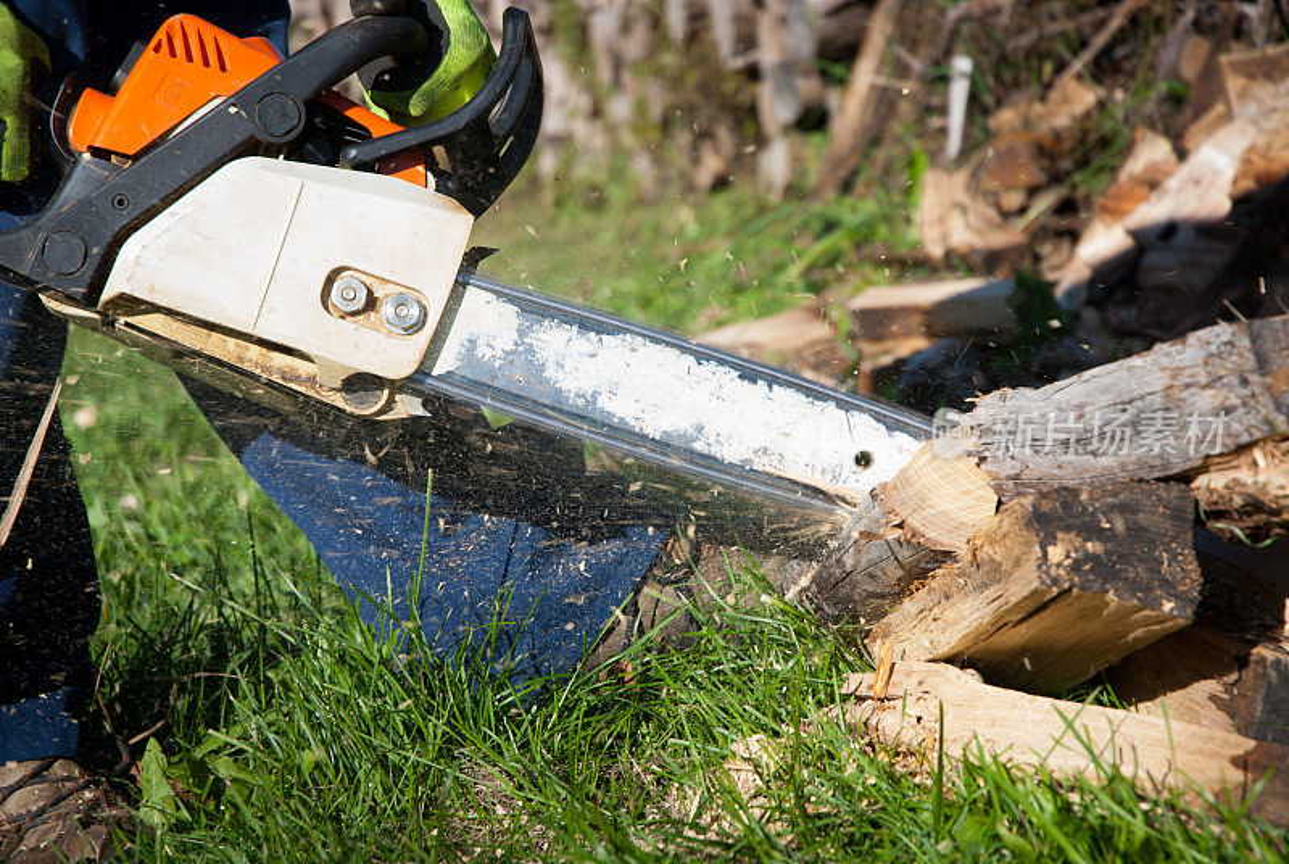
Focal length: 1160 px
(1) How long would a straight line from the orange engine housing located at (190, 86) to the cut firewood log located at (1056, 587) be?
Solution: about 699 mm
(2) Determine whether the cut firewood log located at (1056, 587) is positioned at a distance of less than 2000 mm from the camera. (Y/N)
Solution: Y
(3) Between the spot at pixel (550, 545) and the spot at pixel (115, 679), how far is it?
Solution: about 376 mm
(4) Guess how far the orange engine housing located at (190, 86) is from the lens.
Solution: about 857 mm
